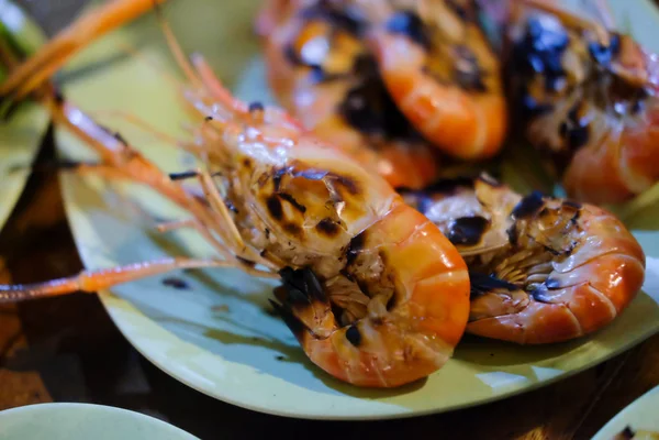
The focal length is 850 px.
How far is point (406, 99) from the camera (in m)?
0.346
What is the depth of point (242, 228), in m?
0.314
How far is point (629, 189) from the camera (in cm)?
32.4
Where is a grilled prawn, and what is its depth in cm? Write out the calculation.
Position in the image: (536, 259)
Edges: (404, 197), (628, 303)
Size in pixels = √((628 − 404)² + (303 − 197)²) = 248 px
True size ≈ 8.5 cm
Distance from the camera = focal length × true size / size in pixels = 850 × 8.5 / 248 = 29.1 cm
